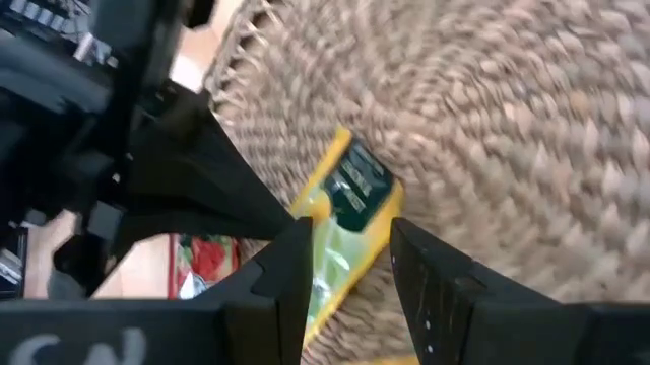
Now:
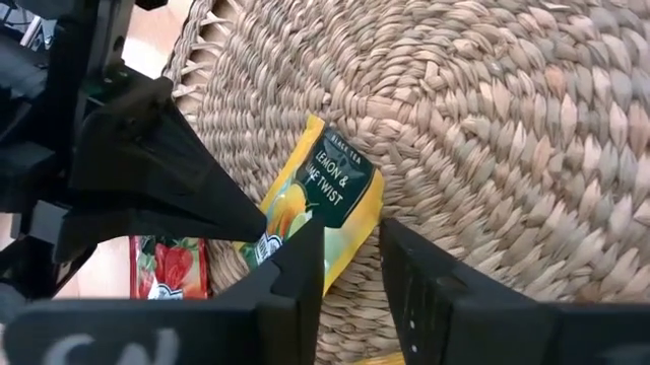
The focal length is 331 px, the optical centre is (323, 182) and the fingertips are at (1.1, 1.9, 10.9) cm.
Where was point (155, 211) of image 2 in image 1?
[196, 212]
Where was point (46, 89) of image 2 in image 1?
[109, 106]
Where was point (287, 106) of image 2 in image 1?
[319, 117]
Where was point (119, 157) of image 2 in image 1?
[167, 166]
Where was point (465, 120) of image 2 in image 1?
[488, 138]
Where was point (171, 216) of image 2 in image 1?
[208, 216]
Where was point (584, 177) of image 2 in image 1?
[602, 200]
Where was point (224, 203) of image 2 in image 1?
[255, 205]
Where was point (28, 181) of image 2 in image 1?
[90, 185]
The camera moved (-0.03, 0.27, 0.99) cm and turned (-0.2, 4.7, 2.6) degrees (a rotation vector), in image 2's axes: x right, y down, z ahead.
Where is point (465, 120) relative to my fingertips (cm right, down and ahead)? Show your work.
In image 1: (488, 138)
Lens distortion: small
Without the rotation = (488, 138) rotated by (0.2, -4.7, -2.6) degrees = (453, 132)
Shift in x = 453 - 465 = -12 px
Pixels from centre = 453 - 323 = 130 px
Depth = (focal length * move right - pixels from centre * move ahead) / shift = (331 * (-0.03) - 130 * 0.99) / (-12) = (-9.93 - 128.7) / (-12) = -138.63 / (-12) = 11.6 cm
Right of the camera = (x - centre x) * depth / focal length = (465 - 323) * 11.6 / 331 = 5.0 cm
Down from the camera = (y - centre y) * depth / focal length = (120 - 182) * 11.6 / 331 = -2.2 cm
From the fingertips = (right, down, depth) - fingertips = (5.0, -2.2, 11.6) - (1.1, 1.9, 10.9) = (3.9, -4.1, 0.7) cm
Is that point where the fingertips would close? no
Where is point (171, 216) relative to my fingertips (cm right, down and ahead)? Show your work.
In image 1: (208, 216)
Lens distortion: small
Without the rotation = (208, 216) rotated by (0.2, -4.7, -2.6) degrees = (178, 222)
Shift in x = 178 - 171 = 7 px, too small to triangulate
Depth by eye: about 13.8 cm
Right of the camera = (x - centre x) * depth / focal length = (171 - 323) * 13.8 / 331 = -6.3 cm
Down from the camera = (y - centre y) * depth / focal length = (216 - 182) * 13.8 / 331 = 1.4 cm
From the fingertips = (right, down, depth) - fingertips = (-6.3, 1.4, 13.8) - (1.1, 1.9, 10.9) = (-7.4, -0.5, 2.9) cm
Is that point where the fingertips would close? no
